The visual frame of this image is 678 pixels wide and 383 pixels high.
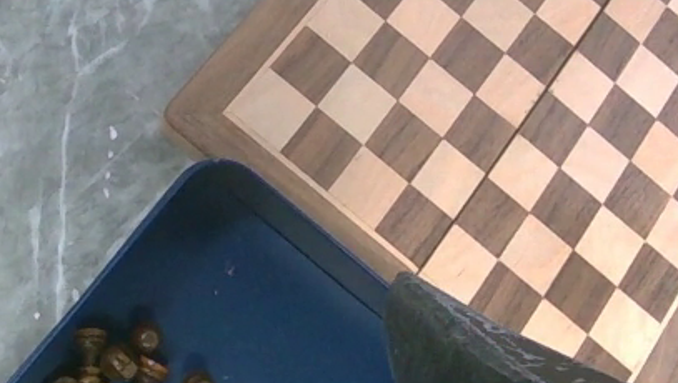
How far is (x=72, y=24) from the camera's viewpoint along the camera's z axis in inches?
13.72

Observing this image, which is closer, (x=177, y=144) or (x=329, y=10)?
(x=177, y=144)

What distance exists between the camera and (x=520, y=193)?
0.386 m

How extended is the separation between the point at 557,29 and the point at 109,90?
0.791 feet

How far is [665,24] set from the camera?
17.22 inches

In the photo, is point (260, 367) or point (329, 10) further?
point (329, 10)

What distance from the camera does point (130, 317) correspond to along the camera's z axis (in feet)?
1.083

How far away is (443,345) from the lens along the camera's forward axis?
0.374 feet

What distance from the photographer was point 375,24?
0.377m

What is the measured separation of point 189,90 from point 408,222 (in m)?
0.124

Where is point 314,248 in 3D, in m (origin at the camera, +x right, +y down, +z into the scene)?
(-0.013, 0.027, 0.344)

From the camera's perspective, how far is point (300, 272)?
362 mm

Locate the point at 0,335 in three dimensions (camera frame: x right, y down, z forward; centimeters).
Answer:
(-15.6, 6.7, 31.1)

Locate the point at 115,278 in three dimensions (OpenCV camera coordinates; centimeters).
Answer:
(-10.6, 4.2, 33.1)

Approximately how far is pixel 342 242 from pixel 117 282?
109 millimetres

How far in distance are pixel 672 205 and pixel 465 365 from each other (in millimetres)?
348

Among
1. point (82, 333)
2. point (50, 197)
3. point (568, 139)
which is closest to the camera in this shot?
point (82, 333)

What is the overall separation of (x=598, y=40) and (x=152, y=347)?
0.289 m

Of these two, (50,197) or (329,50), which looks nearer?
(50,197)

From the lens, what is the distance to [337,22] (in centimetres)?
37.0

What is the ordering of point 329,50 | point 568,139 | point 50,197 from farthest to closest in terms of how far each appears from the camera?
point 568,139, point 329,50, point 50,197

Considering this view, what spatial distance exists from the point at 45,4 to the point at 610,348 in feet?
1.092

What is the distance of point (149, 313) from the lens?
33.4 centimetres
